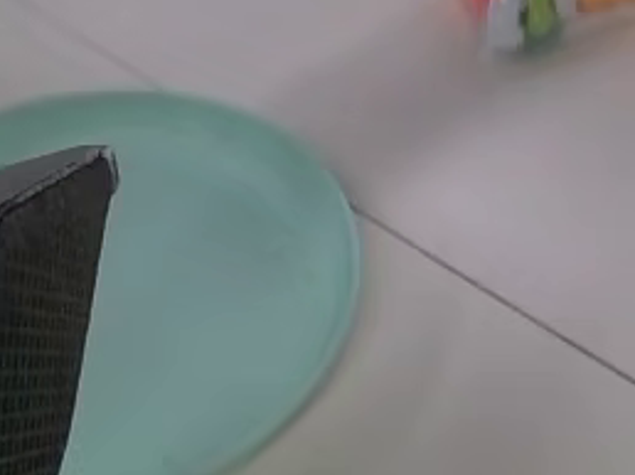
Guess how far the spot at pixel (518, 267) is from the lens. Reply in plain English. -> Somewhere near 361 millimeters.
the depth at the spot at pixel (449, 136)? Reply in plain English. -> It's 411 millimeters away.
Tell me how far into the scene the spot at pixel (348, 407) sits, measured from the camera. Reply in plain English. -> Roughly 319 millimeters from the viewpoint.
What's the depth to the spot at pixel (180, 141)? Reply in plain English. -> About 400 millimeters.
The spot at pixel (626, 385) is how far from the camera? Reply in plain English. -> It's 326 millimeters away.
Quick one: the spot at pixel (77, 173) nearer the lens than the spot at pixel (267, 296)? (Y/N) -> Y.
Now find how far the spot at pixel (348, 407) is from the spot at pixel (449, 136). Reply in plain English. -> They're about 140 millimeters apart.
